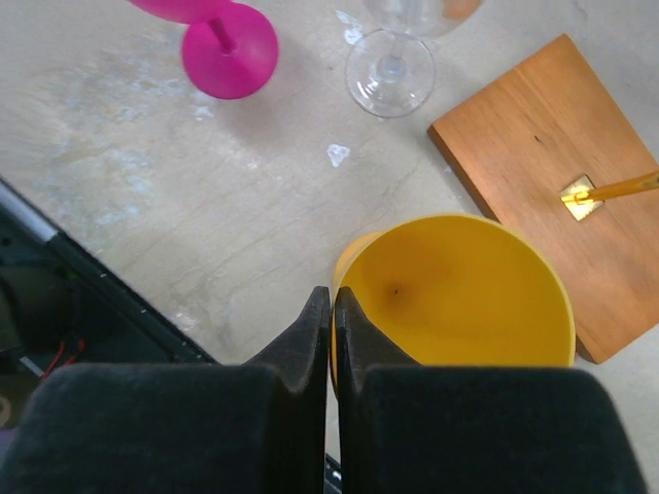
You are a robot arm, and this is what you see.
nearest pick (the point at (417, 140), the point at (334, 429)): The point at (334, 429)
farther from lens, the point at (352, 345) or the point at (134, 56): The point at (134, 56)
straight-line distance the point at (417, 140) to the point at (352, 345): 9.8 inches
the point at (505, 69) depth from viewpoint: 12.2 inches
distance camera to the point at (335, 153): 12.1 inches
